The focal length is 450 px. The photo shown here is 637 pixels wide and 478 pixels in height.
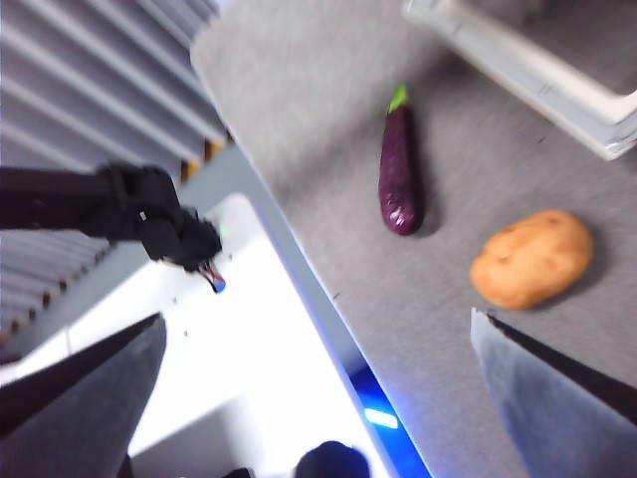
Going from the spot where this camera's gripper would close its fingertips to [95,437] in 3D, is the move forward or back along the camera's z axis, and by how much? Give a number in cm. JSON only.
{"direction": "back", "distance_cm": 3.9}

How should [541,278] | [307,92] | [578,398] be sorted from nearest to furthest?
[578,398]
[541,278]
[307,92]

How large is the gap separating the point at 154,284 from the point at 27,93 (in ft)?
3.662

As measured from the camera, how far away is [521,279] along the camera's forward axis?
334 millimetres

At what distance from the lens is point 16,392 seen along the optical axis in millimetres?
82

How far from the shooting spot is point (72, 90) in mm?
1402

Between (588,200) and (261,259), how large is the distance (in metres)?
0.335

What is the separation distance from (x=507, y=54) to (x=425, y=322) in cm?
26.7

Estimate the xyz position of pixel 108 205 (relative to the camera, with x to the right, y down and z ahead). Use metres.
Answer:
(-0.199, -0.029, 0.412)

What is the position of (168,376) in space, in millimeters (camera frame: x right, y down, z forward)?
(-184, 163, 525)

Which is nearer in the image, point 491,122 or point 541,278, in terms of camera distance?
point 541,278

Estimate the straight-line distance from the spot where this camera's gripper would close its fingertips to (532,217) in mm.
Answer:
275

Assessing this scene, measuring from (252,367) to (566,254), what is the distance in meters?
0.320

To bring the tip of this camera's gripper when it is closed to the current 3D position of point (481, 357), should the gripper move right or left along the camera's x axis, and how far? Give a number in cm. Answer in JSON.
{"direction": "right", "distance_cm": 4.5}

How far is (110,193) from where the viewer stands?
41.0cm

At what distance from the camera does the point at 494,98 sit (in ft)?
1.496

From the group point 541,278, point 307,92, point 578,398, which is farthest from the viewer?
point 307,92

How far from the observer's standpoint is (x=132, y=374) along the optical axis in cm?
10.8

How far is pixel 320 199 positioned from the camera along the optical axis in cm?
51.3

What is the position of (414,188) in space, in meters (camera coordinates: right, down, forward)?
(0.085, -0.047, 0.431)

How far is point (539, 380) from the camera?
102mm

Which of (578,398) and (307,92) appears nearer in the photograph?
(578,398)

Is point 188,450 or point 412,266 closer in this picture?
point 412,266

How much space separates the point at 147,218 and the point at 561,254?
367mm

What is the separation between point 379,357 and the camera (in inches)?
16.43

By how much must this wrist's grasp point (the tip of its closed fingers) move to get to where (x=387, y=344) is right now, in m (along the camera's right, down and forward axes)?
(0.057, 0.074, 0.284)

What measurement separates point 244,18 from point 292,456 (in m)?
0.623
